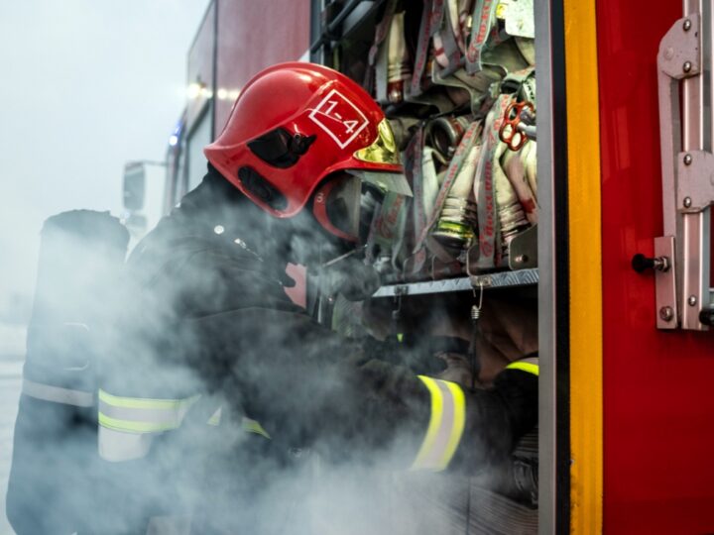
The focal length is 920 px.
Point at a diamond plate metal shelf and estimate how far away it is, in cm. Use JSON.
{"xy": [463, 283], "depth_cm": 157.6}
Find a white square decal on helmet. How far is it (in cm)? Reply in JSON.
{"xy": [339, 118], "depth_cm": 151.2}
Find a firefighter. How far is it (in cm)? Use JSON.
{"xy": [261, 348], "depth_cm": 123.5}
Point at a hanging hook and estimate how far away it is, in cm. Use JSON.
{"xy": [474, 333], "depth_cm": 153.1}
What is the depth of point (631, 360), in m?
1.126
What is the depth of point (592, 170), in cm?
113.0
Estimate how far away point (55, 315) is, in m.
1.297
